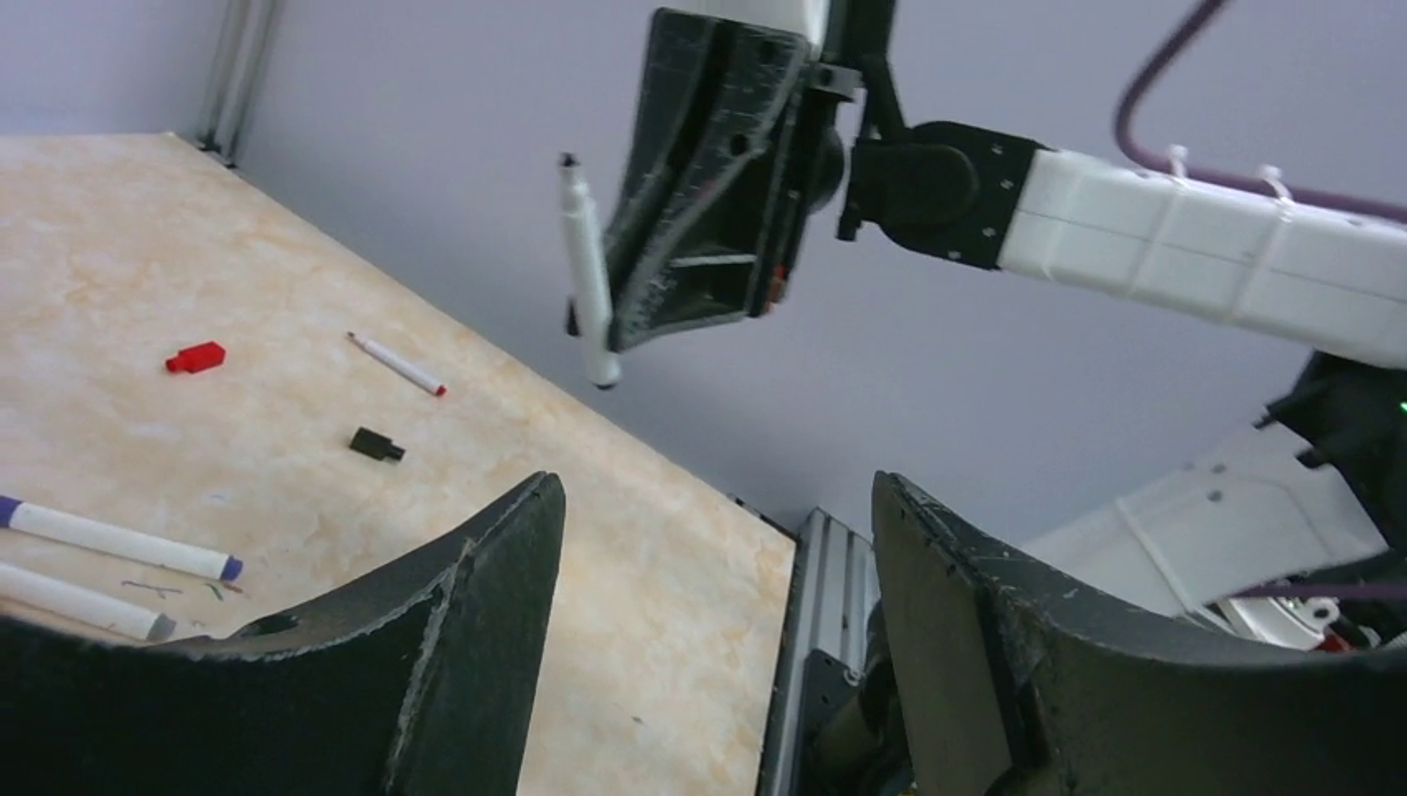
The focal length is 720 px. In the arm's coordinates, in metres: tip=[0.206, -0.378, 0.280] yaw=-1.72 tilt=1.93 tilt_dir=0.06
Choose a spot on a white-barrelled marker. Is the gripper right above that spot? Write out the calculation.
White-barrelled marker: pixel (37, 589)
Going straight down, the gripper lands: below the picture
Offset right in the picture ~ -0.192 m
Offset up in the picture ~ 0.110 m
Picture right, in the arm's axes = (cos(yaw), sin(yaw)) = (cos(-1.72), sin(-1.72)) = (-0.149, -0.989)
Picture up, in the arm's axes = (-sin(yaw), cos(yaw)) = (0.989, -0.149)
Move = offset right * picture right + offset up * picture up = -0.192 * (-0.149, -0.989) + 0.110 * (0.989, -0.149) = (0.137, 0.173) m
Target = tip + move = (0.206, -0.378) + (0.137, 0.173) = (0.343, -0.205) m
Length of the move = sqrt(0.137**2 + 0.173**2) = 0.221 m
Lined up (within 0.02 m)? 0.221 >= 0.02, so no
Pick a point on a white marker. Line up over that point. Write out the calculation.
White marker: pixel (588, 269)
Going straight down, the gripper lands: below the picture
Offset right in the picture ~ -0.044 m
Offset up in the picture ~ 0.067 m
Picture right, in the arm's axes = (cos(yaw), sin(yaw)) = (cos(-1.72), sin(-1.72)) = (-0.149, -0.989)
Picture up, in the arm's axes = (-sin(yaw), cos(yaw)) = (0.989, -0.149)
Move = offset right * picture right + offset up * picture up = -0.044 * (-0.149, -0.989) + 0.067 * (0.989, -0.149) = (0.073, 0.034) m
Target = tip + move = (0.206, -0.378) + (0.073, 0.034) = (0.279, -0.344) m
Length of the move = sqrt(0.073**2 + 0.034**2) = 0.081 m
Lined up before moving (within 0.02 m)? 0.081 >= 0.02, so no
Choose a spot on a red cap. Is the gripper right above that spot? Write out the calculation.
Red cap: pixel (198, 357)
Going straight down, the gripper lands: below the picture
Offset right in the picture ~ -0.242 m
Offset up in the picture ~ 0.289 m
Picture right, in the arm's axes = (cos(yaw), sin(yaw)) = (cos(-1.72), sin(-1.72)) = (-0.149, -0.989)
Picture up, in the arm's axes = (-sin(yaw), cos(yaw)) = (0.989, -0.149)
Move = offset right * picture right + offset up * picture up = -0.242 * (-0.149, -0.989) + 0.289 * (0.989, -0.149) = (0.322, 0.196) m
Target = tip + move = (0.206, -0.378) + (0.322, 0.196) = (0.528, -0.182) m
Length of the move = sqrt(0.322**2 + 0.196**2) = 0.377 m
Lined up (within 0.02 m)? 0.377 >= 0.02, so no
